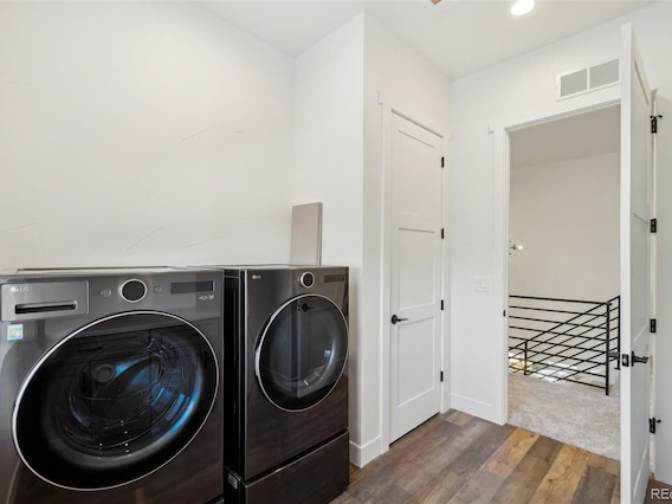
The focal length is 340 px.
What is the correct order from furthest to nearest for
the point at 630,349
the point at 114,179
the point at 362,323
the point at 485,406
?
1. the point at 485,406
2. the point at 362,323
3. the point at 114,179
4. the point at 630,349

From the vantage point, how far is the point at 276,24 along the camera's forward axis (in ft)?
7.56

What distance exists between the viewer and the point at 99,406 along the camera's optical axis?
1204 millimetres

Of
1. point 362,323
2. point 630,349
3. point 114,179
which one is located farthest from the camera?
point 362,323

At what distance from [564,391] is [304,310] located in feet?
10.3

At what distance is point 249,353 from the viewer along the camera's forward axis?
1546 millimetres

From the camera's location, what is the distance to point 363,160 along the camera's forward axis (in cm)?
217

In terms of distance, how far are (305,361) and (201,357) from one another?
0.53 m

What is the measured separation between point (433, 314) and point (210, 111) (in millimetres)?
2197

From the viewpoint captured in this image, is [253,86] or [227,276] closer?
[227,276]

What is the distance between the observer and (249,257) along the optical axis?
2381mm

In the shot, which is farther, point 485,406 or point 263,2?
point 485,406

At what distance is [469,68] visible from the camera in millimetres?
2792

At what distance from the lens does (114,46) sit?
1845 millimetres

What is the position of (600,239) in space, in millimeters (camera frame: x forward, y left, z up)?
(5098, -4065, 187)

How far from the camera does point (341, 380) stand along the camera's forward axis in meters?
1.92

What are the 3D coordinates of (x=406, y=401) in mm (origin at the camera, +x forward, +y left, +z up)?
(2527, -527, -1116)

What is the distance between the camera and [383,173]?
2304mm

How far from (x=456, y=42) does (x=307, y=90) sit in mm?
1144

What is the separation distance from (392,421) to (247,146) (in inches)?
86.0

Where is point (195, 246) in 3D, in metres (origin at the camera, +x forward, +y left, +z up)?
(2.13, 0.85, 0.03)

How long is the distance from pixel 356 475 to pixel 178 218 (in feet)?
6.19

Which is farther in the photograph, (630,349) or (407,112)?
(407,112)
